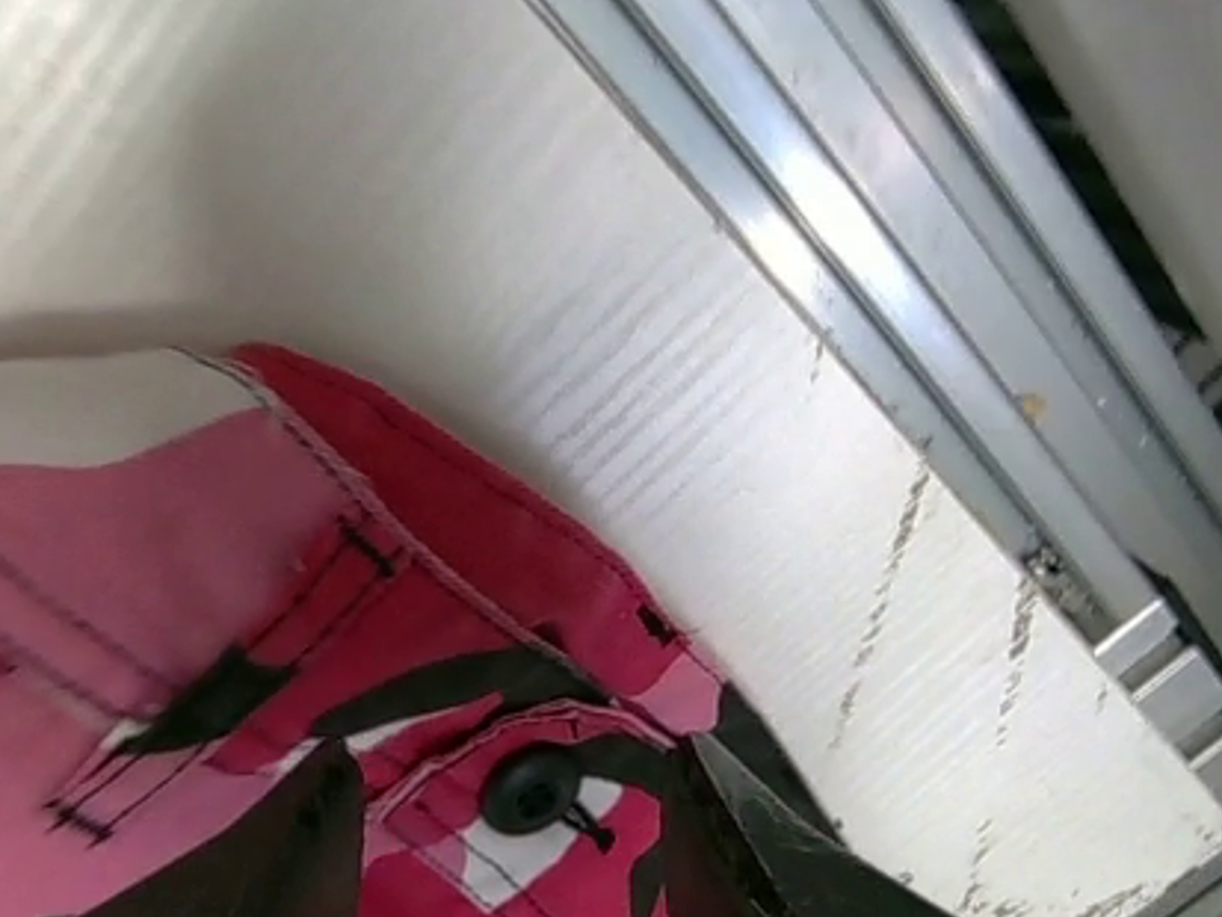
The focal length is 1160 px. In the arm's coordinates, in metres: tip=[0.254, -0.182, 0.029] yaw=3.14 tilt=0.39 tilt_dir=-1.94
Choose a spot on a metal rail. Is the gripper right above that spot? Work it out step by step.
Metal rail: at (948, 276)
Where the gripper would land: (467, 664)
Error right in the image: about 0.102 m
Error up in the image: about 0.039 m
Image right, in the arm's axes = (cos(yaw), sin(yaw)) = (cos(3.14), sin(3.14)) = (-1.000, 0.002)
Image up, in the arm's axes = (-sin(yaw), cos(yaw)) = (-0.002, -1.000)
Move = error right * image right + error up * image up = 0.102 * (-1.000, 0.002) + 0.039 * (-0.002, -1.000) = (-0.102, -0.039) m
Target = tip + move = (0.254, -0.182) + (-0.102, -0.039) = (0.152, -0.221) m
Distance to move = sqrt((-0.102)^2 + (-0.039)^2) = 0.109 m
Lined up (within 0.02 m)? 0.109 >= 0.02, so no
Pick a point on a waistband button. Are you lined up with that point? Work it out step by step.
Waistband button: at (534, 797)
Where the gripper would land: (467, 664)
Error right in the image: about 0.010 m
Error up in the image: about -0.027 m
Image right, in the arm's axes = (cos(yaw), sin(yaw)) = (cos(3.14), sin(3.14)) = (-1.000, 0.002)
Image up, in the arm's axes = (-sin(yaw), cos(yaw)) = (-0.002, -1.000)
Move = error right * image right + error up * image up = 0.010 * (-1.000, 0.002) + (-0.027) * (-0.002, -1.000) = (-0.010, 0.027) m
Target = tip + move = (0.254, -0.182) + (-0.010, 0.027) = (0.244, -0.155) m
Distance to move = sqrt((-0.010)^2 + 0.027^2) = 0.029 m
Lined up (within 0.02 m)? 0.029 >= 0.02, so no
